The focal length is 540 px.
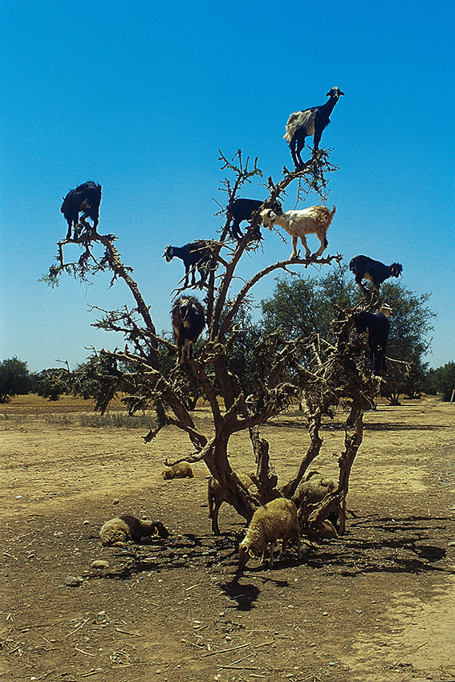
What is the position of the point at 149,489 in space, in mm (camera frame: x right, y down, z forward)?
(-1779, 3384, 12352)

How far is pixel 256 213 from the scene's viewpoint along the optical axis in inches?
313

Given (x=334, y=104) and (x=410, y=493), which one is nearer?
(x=334, y=104)

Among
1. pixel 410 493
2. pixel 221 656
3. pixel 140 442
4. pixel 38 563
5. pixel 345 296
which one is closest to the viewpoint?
pixel 221 656

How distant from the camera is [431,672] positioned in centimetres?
436

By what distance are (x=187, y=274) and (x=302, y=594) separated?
4.70m

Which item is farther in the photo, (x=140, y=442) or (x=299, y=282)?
(x=299, y=282)

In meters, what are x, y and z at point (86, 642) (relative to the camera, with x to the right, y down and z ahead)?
(-1.31, 2.79, 5.00)

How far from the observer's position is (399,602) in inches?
229

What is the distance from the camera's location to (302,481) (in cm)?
914

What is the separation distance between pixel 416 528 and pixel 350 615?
3.86 meters

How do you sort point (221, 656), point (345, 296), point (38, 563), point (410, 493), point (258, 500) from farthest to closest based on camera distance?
point (345, 296), point (410, 493), point (258, 500), point (38, 563), point (221, 656)

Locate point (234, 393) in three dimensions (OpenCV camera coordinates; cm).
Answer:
(12, 85, 879)

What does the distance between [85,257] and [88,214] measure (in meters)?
0.68

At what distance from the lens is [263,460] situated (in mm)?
8570

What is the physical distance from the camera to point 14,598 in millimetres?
6035

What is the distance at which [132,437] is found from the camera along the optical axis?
2055 centimetres

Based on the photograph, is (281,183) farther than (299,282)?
No

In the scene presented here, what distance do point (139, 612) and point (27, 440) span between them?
48.5ft

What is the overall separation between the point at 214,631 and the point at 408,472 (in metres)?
10.5

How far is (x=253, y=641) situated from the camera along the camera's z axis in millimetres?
4953

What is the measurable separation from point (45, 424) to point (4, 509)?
14150mm

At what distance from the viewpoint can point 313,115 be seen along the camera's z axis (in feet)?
22.7
